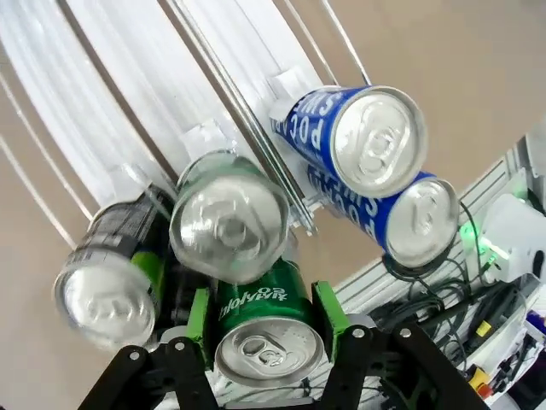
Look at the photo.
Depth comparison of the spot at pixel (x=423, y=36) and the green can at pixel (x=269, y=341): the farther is the spot at pixel (x=423, y=36).
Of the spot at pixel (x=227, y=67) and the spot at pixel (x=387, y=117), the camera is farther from the spot at pixel (x=227, y=67).
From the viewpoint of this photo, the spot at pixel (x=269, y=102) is 243mm away.
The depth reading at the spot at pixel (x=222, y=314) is 131mm.
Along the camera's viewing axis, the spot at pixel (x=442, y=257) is 526mm out.
